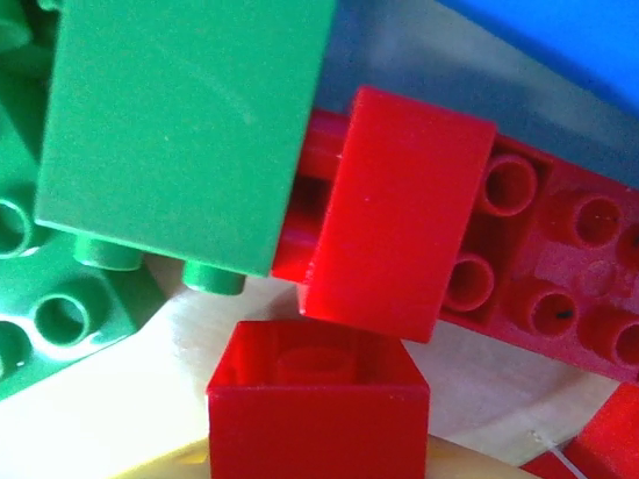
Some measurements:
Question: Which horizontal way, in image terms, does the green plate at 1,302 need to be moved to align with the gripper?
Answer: Right.

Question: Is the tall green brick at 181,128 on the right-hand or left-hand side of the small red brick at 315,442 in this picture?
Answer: Left.

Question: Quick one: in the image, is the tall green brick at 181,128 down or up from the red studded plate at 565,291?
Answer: Up.

